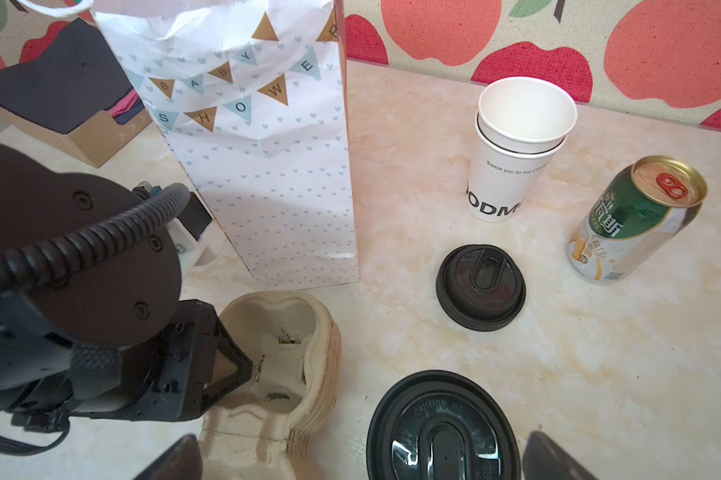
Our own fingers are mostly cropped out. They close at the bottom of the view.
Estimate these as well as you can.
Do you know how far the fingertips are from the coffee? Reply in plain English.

Estimated at 4.3 in.

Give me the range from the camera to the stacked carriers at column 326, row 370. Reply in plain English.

Depth: 9.2 in.

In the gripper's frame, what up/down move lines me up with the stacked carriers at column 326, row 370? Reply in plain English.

It's 3.2 in down in the gripper's frame.

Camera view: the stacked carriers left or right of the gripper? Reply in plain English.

From what I can see, left.

